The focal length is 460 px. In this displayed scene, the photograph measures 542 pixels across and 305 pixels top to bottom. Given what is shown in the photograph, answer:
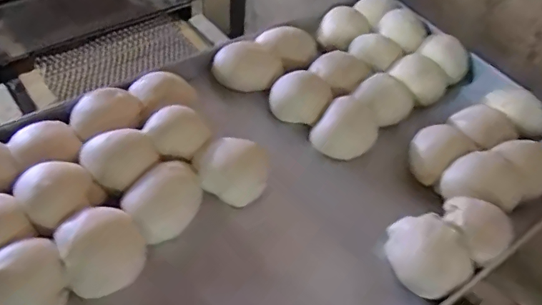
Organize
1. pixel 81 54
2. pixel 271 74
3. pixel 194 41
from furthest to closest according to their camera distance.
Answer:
pixel 194 41
pixel 81 54
pixel 271 74

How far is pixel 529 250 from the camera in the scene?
2.337 feet

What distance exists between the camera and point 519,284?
2.445 ft

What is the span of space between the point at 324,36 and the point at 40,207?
0.467 meters

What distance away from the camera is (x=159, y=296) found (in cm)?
44.9

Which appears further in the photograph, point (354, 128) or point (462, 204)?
point (354, 128)

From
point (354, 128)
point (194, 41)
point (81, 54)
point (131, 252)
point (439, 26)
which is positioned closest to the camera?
point (131, 252)

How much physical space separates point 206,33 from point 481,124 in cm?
65.2

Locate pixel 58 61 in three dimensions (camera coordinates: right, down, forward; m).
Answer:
(-0.417, -0.178, 0.908)

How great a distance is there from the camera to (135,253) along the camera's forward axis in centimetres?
46.5

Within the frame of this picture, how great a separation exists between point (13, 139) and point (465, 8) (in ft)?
2.052

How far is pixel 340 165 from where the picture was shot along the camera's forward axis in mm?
585

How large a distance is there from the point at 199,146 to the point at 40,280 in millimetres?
207

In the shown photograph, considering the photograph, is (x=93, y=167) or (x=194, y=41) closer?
(x=93, y=167)

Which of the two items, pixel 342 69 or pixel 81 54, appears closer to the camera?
pixel 342 69

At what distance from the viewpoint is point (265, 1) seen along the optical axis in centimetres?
108.7

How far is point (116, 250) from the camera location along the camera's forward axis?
1.504 ft

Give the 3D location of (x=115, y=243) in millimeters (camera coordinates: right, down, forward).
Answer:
(-155, 91, 461)

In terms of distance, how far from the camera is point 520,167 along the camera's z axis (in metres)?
0.538

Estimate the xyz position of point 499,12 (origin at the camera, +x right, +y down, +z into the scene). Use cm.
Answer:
(31.3, -19.2, 63.2)

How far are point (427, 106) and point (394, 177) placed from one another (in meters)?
0.140

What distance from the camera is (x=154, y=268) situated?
0.462 m

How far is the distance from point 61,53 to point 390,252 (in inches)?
29.52
